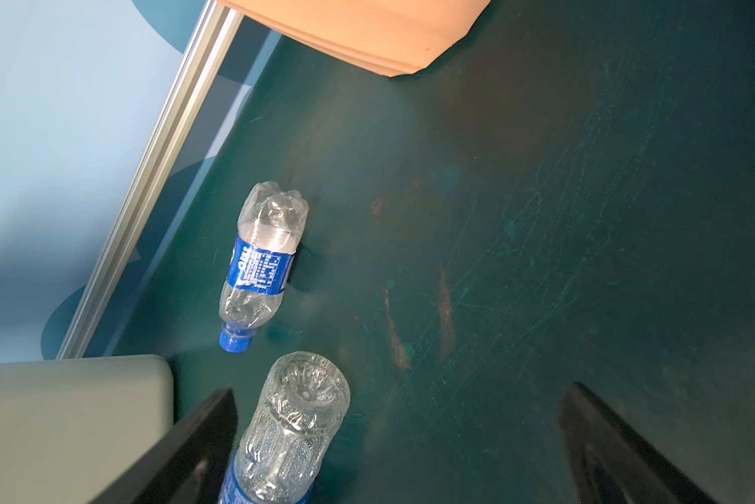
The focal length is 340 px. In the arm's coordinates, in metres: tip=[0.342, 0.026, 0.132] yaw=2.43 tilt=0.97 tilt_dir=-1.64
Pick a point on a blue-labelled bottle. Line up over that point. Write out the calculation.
Blue-labelled bottle: pixel (273, 214)
Spot straight below the gripper: (532, 354)
Offset right in the image ≈ -0.193 m
Offset up in the image ≈ 0.097 m
Image right, in the arm's axes = (cos(yaw), sin(yaw)) = (cos(2.43), sin(2.43)) = (-0.757, 0.653)
Image up, in the arm's axes = (-sin(yaw), cos(yaw)) = (-0.653, -0.757)
Move = offset right · image right + offset up · image up = -0.193 · (-0.757, 0.653) + 0.097 · (-0.653, -0.757) = (0.083, -0.199) m
Goal = tip + move = (0.342, 0.026) + (0.083, -0.199) = (0.425, -0.173) m
Length of the move = √(0.083² + (-0.199)²) = 0.216 m
Lined up to begin with (within 0.02 m)? 0.216 ≥ 0.02, so no
